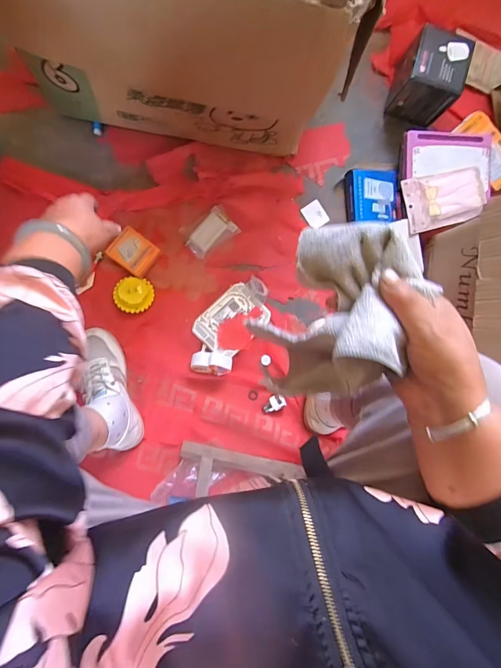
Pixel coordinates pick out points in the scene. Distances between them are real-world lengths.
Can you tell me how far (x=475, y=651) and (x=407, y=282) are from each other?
21.1 centimetres

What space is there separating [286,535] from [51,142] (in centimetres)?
82.6

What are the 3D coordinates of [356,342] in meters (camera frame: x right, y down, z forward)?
(0.077, 0.006, 0.255)

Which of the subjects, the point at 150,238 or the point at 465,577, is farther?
the point at 150,238

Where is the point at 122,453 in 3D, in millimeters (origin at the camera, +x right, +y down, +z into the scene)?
(-260, 244, 711)

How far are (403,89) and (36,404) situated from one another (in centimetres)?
88.6

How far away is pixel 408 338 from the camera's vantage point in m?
0.258

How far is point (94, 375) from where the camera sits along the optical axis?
64.6cm

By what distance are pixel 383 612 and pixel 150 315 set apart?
2.026 ft

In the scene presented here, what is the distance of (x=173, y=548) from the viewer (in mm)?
227

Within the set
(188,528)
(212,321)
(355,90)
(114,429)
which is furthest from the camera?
(355,90)

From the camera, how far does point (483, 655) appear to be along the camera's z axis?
161 millimetres

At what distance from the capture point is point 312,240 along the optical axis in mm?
305

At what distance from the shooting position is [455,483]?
10.71 inches

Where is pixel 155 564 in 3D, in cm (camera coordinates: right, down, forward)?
(-5.9, 14.5, 22.0)

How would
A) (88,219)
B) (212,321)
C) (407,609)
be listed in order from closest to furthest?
1. (407,609)
2. (88,219)
3. (212,321)

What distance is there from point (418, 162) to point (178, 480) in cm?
84.1

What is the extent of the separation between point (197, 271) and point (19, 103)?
19.36 inches

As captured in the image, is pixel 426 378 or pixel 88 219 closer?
pixel 426 378

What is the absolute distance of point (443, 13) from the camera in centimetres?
79.0

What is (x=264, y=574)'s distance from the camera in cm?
21.3

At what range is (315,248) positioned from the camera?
11.73 inches
